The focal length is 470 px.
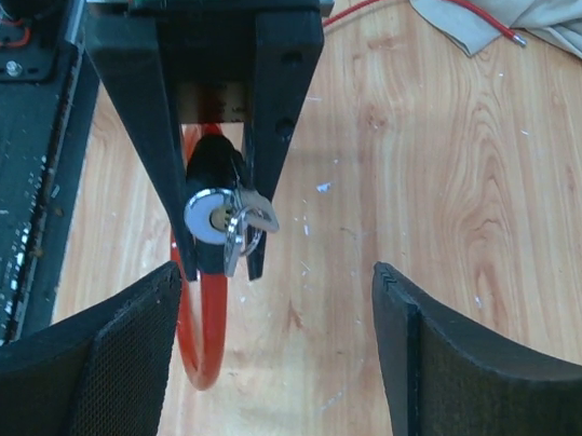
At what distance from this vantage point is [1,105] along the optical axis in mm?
463

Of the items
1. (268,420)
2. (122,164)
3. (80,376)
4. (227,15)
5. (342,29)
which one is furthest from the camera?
(342,29)

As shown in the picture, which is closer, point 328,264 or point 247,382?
point 247,382

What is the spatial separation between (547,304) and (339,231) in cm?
17.7

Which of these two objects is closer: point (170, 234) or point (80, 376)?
point (80, 376)

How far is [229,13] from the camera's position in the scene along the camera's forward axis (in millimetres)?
146

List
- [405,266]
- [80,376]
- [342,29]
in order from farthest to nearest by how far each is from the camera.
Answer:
[342,29] → [405,266] → [80,376]

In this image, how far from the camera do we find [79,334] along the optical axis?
89 millimetres

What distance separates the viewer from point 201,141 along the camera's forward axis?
210mm

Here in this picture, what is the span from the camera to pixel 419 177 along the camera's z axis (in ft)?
1.35

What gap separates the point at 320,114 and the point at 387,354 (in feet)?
1.12

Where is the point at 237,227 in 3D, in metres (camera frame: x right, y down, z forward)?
(-0.019, 0.003, 0.165)

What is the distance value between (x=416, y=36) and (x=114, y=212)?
33.9 cm

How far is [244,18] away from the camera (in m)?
0.15

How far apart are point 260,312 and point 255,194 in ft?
0.72

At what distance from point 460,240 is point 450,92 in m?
0.15

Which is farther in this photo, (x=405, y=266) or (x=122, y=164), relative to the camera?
(x=122, y=164)

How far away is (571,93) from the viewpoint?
1.414ft

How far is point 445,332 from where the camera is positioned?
89mm

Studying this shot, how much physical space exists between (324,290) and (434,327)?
0.970 ft

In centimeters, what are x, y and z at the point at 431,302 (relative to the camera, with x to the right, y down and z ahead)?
(3.3, 2.0, 10.9)

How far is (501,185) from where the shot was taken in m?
0.41

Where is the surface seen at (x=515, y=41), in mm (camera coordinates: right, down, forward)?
(222, -174, 451)
